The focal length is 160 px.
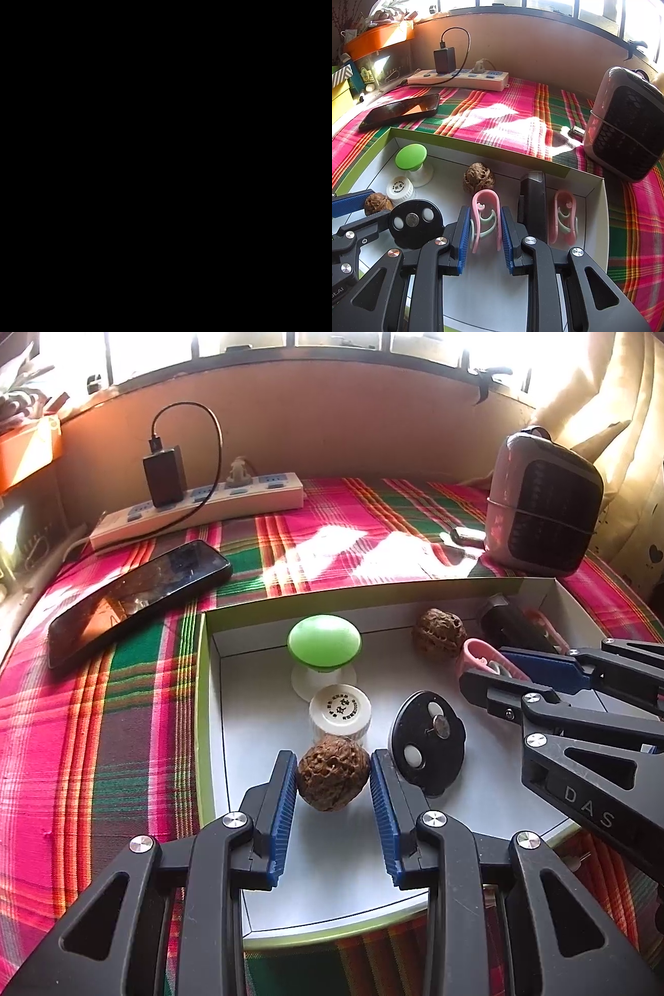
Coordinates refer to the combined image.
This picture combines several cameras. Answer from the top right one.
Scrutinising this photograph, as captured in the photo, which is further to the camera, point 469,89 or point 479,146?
point 469,89

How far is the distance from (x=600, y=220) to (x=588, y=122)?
0.13 metres

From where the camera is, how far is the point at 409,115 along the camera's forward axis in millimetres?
217

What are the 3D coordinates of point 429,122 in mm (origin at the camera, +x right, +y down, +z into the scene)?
(-103, -67, 216)

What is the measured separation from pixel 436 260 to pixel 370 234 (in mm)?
63

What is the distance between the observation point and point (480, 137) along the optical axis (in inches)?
7.76

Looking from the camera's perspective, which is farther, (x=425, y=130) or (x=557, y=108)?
(x=557, y=108)

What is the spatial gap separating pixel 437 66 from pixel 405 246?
14.66 inches

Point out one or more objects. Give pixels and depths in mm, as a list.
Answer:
- pink clip [486, 193]: 122 mm
- walnut [379, 203]: 102 mm
- black block [531, 201]: 115 mm

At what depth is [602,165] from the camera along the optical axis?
6.98 inches

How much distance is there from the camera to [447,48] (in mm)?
271

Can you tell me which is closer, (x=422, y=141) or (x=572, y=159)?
(x=422, y=141)

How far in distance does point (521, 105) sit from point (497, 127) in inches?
3.41

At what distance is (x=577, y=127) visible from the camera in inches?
9.06

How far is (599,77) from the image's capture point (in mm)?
313

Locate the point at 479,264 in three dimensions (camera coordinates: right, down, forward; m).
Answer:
(-0.013, 0.076, 0.104)

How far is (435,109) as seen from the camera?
8.89 inches

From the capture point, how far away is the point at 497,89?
0.979 feet
